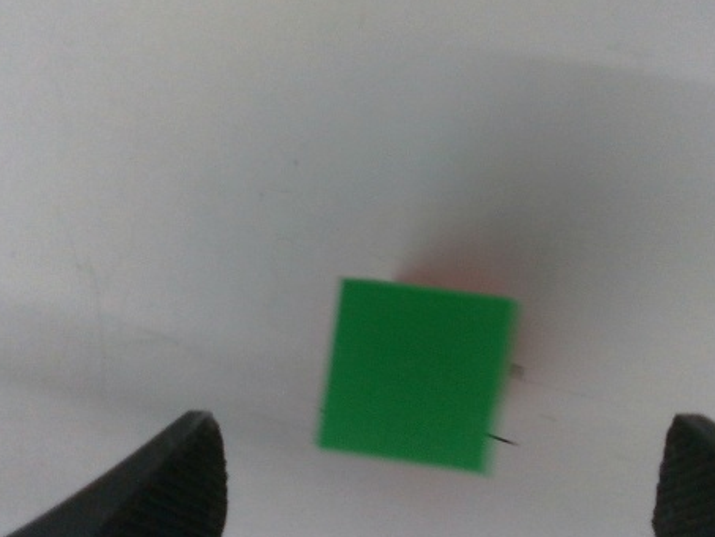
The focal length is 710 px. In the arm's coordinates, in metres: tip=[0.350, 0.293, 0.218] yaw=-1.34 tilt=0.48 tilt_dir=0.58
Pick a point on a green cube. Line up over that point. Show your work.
Green cube: pixel (417, 370)
Spot straight below the gripper: (481, 412)
Offset right in the picture ≈ -0.018 m
Offset up in the picture ≈ 0.011 m
Picture right, in the arm's axes = (cos(yaw), sin(yaw)) = (cos(-1.34), sin(-1.34)) = (0.229, -0.973)
Picture up, in the arm's axes = (-sin(yaw), cos(yaw)) = (0.973, 0.229)
Move = offset right · picture right + offset up · picture up = -0.018 · (0.229, -0.973) + 0.011 · (0.973, 0.229) = (0.007, 0.020) m
New position = tip + move = (0.350, 0.293) + (0.007, 0.020) = (0.357, 0.313) m
Length of the move = √(0.007² + 0.020²) = 0.021 m
Lined up before moving (within 0.02 m)? 0.021 ≥ 0.02, so no
